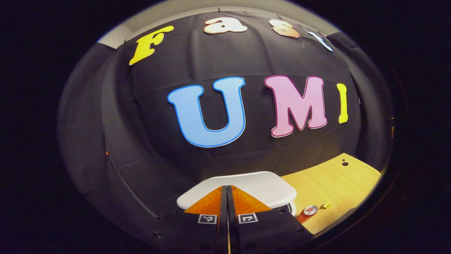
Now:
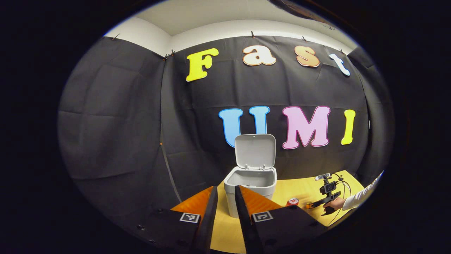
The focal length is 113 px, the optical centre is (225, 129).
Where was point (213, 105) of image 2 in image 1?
[160, 86]
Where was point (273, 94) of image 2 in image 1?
[247, 61]
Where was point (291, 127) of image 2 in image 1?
[280, 105]
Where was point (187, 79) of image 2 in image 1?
[130, 63]
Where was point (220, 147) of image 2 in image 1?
[178, 147]
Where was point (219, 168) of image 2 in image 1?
[187, 175]
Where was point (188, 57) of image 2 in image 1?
[138, 40]
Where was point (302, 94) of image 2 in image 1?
[286, 61]
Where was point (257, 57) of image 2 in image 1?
[222, 26]
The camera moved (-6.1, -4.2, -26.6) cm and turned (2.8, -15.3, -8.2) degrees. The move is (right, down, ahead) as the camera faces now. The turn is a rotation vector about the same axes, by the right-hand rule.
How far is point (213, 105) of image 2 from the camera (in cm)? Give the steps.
Same point in image 1: (160, 86)
Lens distortion: too large to triangulate
Estimated depth ≈ 77.6 cm
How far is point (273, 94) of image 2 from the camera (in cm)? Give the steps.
Same point in image 1: (247, 61)
Lens distortion: too large to triangulate
Estimated depth ≈ 63.8 cm
